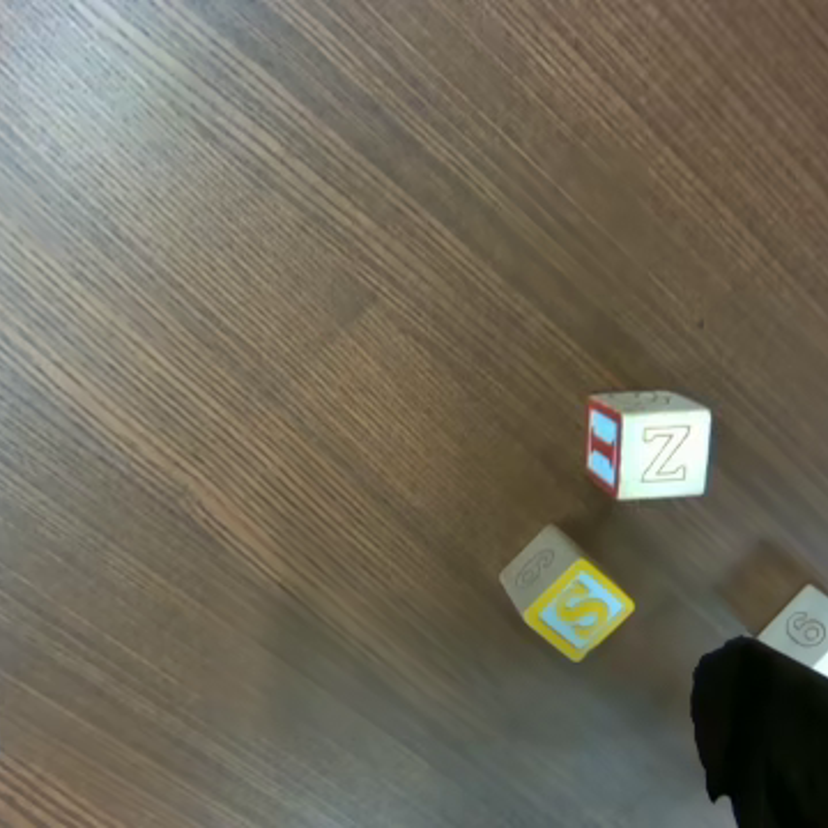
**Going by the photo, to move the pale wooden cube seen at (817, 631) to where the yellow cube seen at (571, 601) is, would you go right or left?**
left

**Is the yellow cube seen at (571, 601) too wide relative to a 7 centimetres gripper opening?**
no

